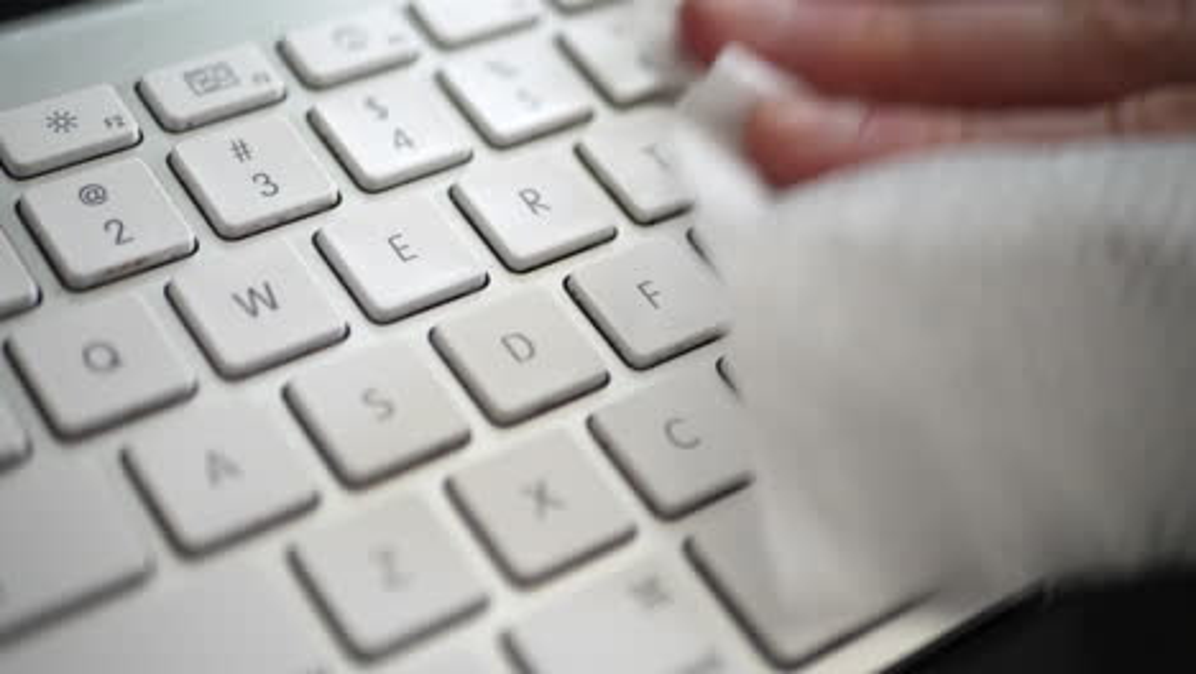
A gripper closing on the number key 2 at (106,223) needs an opening of about 1.4 centimeters.
In reality, the keyboard key with letter a at (221,476) is 1.6 centimeters wide.
The camera is separated from the number key 2 at (106,223) by 22.3 centimeters.
Between the number key 2 at (106,223) and the keyboard key with letter a at (221,476), the distance is 3.9 centimeters.
